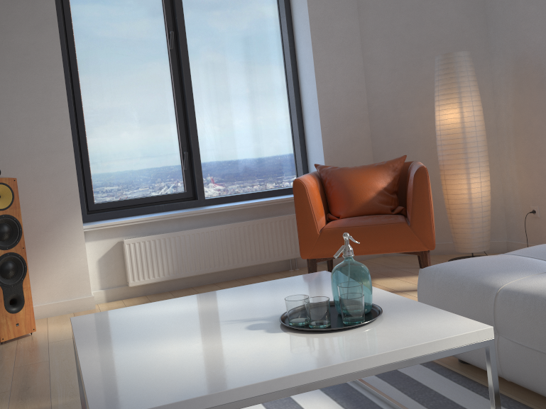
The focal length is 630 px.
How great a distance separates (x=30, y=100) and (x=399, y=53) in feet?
9.43

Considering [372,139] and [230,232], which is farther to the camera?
[372,139]

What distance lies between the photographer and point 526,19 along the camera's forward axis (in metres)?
4.43

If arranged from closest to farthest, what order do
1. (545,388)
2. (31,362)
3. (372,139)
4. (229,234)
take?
(545,388) < (31,362) < (229,234) < (372,139)

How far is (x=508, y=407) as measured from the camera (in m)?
2.26

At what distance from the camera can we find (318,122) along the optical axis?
5158mm

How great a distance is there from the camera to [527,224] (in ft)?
15.5

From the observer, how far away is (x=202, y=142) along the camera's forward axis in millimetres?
5265

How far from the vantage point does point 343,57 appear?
517 centimetres

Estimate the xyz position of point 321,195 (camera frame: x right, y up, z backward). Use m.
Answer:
(0.35, 0.07, -4.54)

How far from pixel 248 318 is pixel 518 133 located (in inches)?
129

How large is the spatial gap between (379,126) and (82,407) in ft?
11.6

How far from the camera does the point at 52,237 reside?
4.44 m

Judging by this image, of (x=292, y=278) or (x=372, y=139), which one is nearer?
(x=292, y=278)

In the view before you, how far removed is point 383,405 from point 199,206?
9.95 feet

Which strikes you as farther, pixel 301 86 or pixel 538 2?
pixel 301 86

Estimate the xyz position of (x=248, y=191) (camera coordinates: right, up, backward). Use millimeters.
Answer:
(-215, 117, -5424)

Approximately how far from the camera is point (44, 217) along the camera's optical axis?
14.5 ft

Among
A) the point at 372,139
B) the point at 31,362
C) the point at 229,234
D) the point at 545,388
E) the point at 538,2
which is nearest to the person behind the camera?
the point at 545,388

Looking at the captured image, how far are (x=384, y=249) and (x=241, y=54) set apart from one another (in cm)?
226

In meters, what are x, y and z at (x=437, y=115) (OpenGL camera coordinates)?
(1.20, 0.65, -4.60)

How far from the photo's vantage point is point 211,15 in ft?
17.2

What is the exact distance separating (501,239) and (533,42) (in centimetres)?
152
